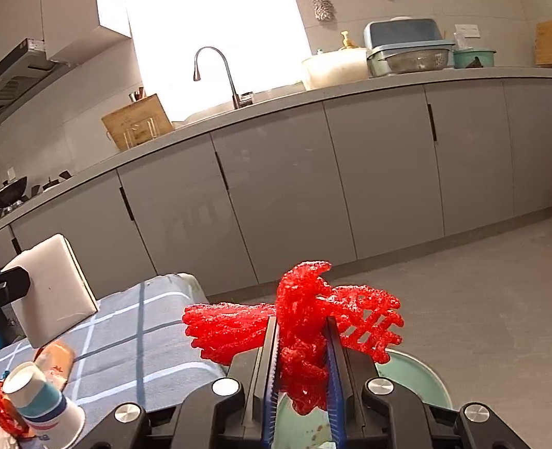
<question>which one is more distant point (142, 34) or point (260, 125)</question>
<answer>point (142, 34)</answer>
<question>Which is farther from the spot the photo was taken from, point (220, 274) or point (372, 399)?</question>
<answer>point (220, 274)</answer>
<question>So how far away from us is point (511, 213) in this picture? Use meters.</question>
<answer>1.19</answer>
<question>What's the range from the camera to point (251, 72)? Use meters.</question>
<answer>1.57</answer>
